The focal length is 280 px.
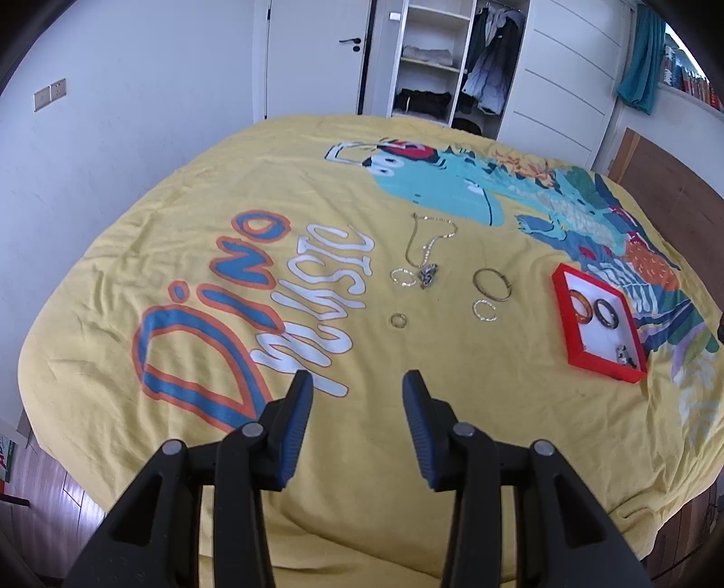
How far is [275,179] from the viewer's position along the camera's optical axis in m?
0.548

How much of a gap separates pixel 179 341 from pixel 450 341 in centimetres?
33.2

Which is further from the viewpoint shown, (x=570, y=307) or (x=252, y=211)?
(x=252, y=211)

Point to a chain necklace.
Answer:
(428, 247)

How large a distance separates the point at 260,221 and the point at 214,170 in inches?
13.27

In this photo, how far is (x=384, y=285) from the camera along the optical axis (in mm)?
384

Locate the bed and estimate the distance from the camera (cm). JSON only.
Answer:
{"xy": [136, 253], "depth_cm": 37.2}

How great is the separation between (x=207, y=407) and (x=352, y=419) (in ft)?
0.477

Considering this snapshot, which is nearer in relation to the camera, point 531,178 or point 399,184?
point 399,184

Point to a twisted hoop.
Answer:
(485,311)

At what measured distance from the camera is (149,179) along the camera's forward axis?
1.068 metres

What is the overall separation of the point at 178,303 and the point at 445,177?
0.671m

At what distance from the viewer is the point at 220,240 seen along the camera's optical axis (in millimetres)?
406

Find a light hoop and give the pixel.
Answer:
[403, 276]

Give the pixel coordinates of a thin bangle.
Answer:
[492, 284]

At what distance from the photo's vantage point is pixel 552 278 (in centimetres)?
43.8

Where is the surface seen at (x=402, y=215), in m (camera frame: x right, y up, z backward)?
(0.083, 0.167, -0.500)

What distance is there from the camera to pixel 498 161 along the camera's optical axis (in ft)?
2.776

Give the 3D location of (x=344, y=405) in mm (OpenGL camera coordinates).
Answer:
(-14, -99, -261)

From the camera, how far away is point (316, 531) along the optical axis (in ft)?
0.594

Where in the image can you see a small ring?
[398,320]

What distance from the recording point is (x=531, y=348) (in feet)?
1.106

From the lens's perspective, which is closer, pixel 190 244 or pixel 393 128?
pixel 190 244
